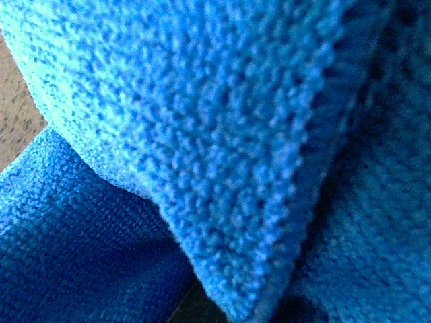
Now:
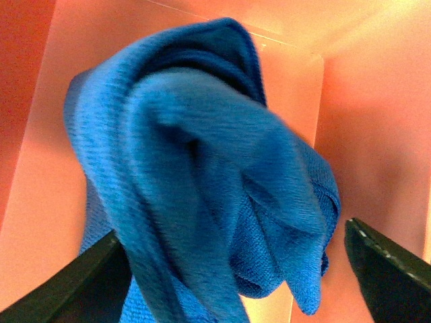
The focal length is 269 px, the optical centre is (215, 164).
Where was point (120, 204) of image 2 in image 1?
moved
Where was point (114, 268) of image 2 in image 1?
on the gripper
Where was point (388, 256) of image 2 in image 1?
on the gripper
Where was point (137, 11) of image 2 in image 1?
out of view
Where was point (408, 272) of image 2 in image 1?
on the gripper
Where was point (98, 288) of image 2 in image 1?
on the gripper
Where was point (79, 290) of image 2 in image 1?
on the gripper
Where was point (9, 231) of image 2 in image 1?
out of view
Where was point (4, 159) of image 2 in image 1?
out of view
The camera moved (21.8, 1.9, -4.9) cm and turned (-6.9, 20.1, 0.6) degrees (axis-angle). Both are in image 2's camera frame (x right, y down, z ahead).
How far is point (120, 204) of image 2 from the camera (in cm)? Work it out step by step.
Match in image 1: it moved, so can't triangulate
Depth by eye ≈ 7.6 cm
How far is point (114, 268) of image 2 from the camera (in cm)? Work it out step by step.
Match in image 1: it moves with the camera, so can't triangulate
Depth by eye ≈ 7.9 cm
